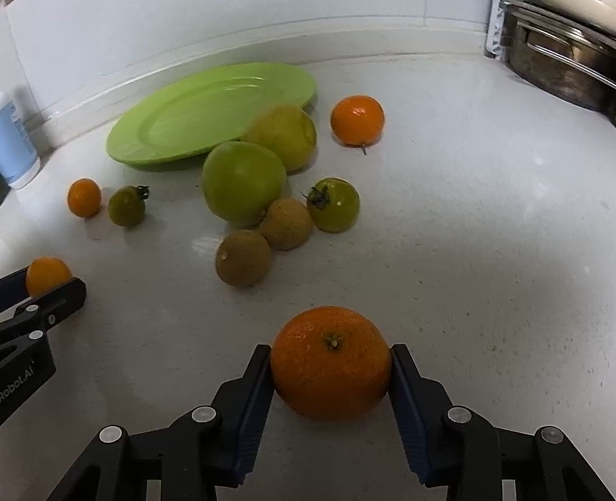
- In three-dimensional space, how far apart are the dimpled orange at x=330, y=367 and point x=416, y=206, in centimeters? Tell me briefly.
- The actual distance between the dimpled orange at x=330, y=367 and point x=416, y=206 is close to 13.3 cm.
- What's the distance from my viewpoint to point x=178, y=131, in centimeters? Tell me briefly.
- Relative to the camera, point x=178, y=131 sits at a depth of 28.6 cm.
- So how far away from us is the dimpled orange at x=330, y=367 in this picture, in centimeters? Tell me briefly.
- Along the camera's viewing axis, the dimpled orange at x=330, y=367 is 9.3 cm out.
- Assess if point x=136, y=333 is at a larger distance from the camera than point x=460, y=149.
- no
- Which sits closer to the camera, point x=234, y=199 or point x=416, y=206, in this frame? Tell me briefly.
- Comparing how far point x=234, y=199 and point x=416, y=206 are from the camera, the nearer is point x=234, y=199.
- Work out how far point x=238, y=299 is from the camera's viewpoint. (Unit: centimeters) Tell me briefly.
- Looking through the camera, point x=238, y=299 is about 16.1 cm away.
